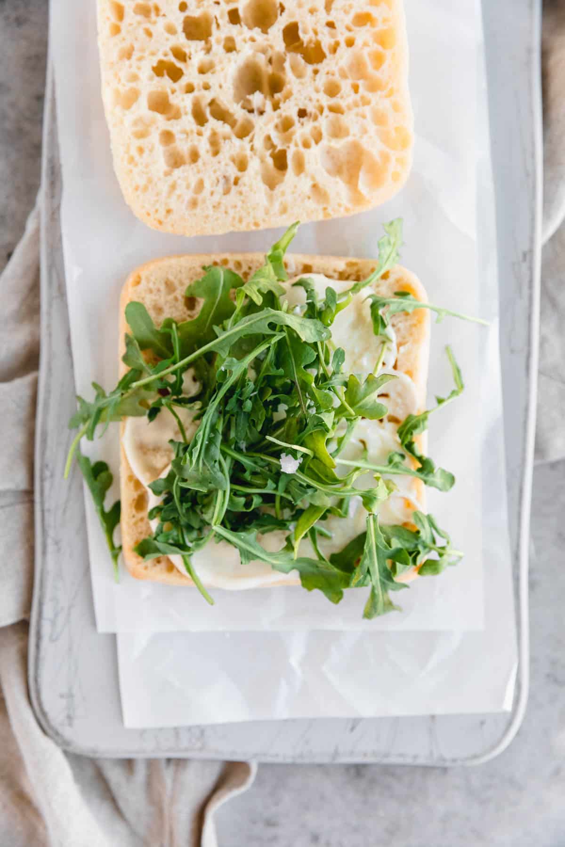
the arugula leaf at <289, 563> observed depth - 13.7 in
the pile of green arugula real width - 5.2 in
